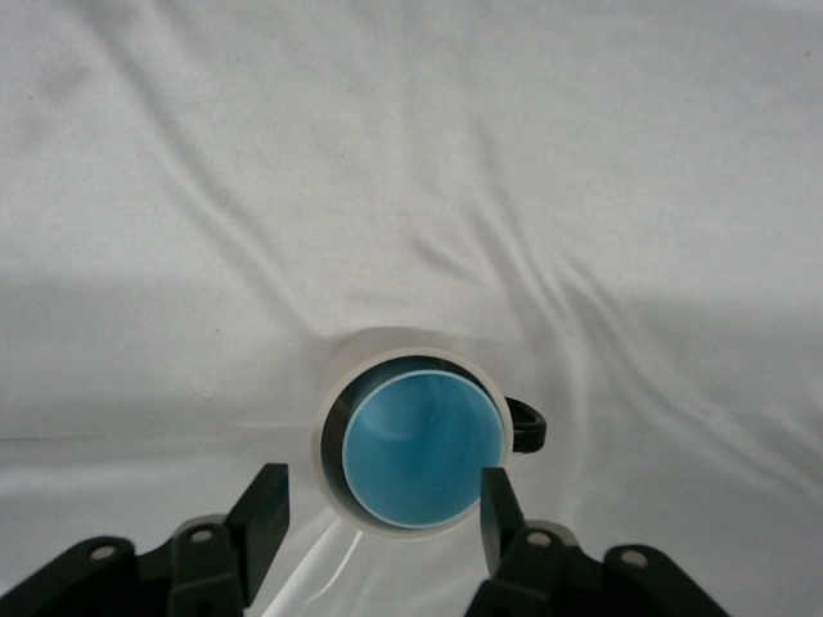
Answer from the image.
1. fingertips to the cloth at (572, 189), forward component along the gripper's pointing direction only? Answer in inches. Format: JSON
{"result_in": 7}
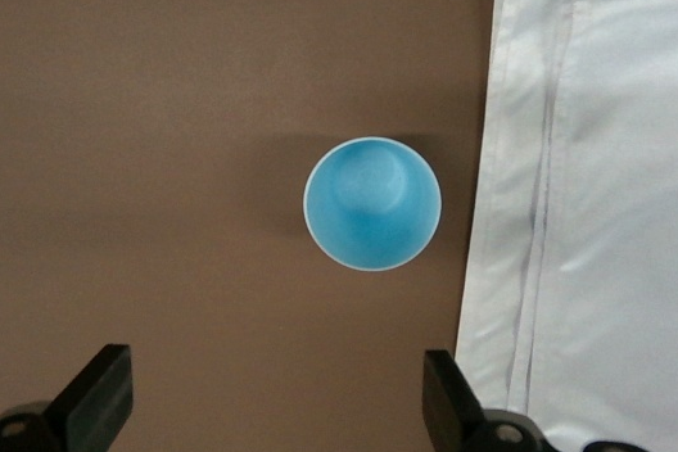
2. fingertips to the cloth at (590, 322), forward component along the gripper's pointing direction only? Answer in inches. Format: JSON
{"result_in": 7}
